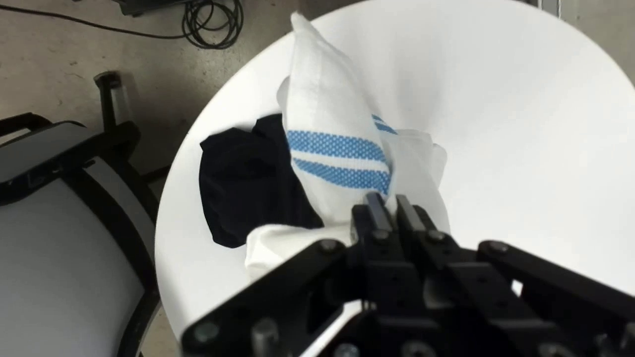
Depth estimate for the spot at pixel 199,56, please.
Maybe 118 centimeters.

Depth estimate for the spot at pixel 603,122, please.
Maybe 54 centimeters.

Depth estimate for the spot at pixel 269,179, please.
Maybe 52 centimeters.

Depth estimate for the spot at pixel 377,65, please.
Maybe 53 centimeters.

Depth estimate for the spot at pixel 69,330, please.
Maybe 59 centimeters.

Depth estimate for the spot at pixel 440,333, please.
Maybe 8 centimeters.

The spot at pixel 468,65 is how far from the camera?
Close to 52 centimeters.

